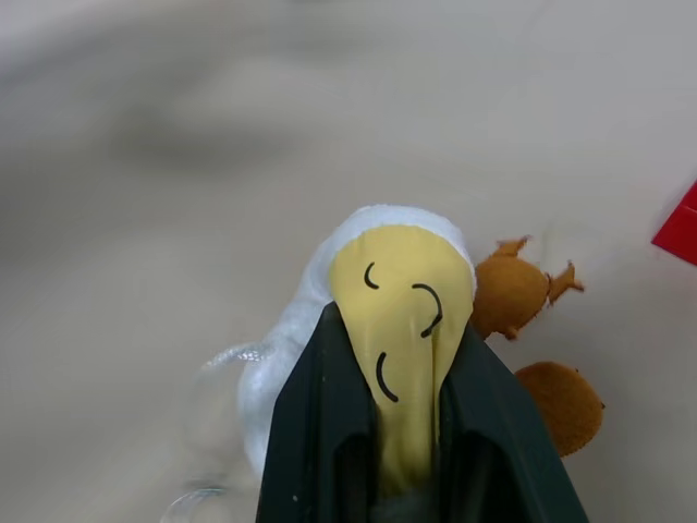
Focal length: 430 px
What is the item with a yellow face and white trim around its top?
It looks like a small soft doll or plush figure with a simple drawn face.
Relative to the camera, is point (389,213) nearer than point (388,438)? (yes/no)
No
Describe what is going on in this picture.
A dark two-fingered gripper is at a soft figure that has a yellow face and a white fluffy edge, with brown-orange parts sticking out to the right. The figure is over a plain pale surface. Part of a red object shows at the right edge, and there is a clear loop to the left of the figure.
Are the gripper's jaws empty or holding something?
Holding something
